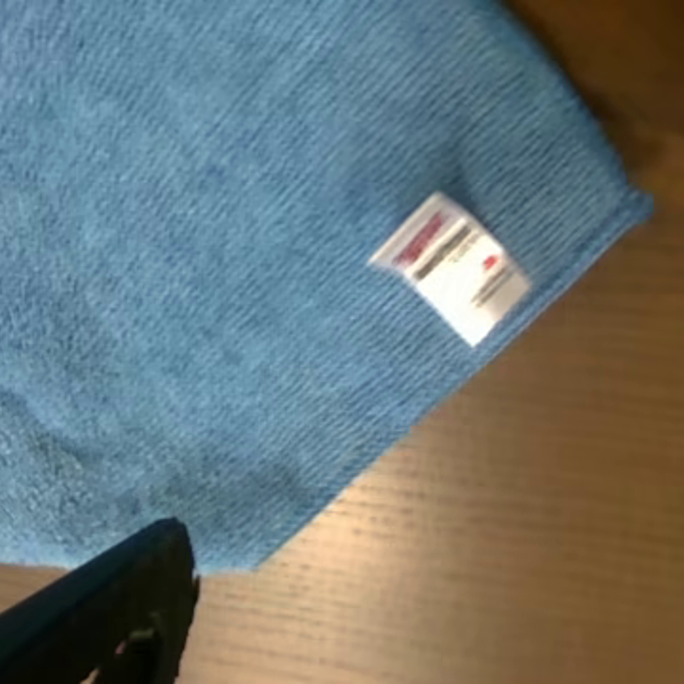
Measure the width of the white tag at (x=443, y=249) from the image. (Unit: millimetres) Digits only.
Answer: 21
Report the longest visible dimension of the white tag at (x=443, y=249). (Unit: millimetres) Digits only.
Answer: 32
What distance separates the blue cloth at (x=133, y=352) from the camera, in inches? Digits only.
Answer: 6.3
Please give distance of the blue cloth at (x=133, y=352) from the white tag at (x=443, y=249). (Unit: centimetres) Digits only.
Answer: 8.6
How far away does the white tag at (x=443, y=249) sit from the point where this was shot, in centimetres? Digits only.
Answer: 14.3
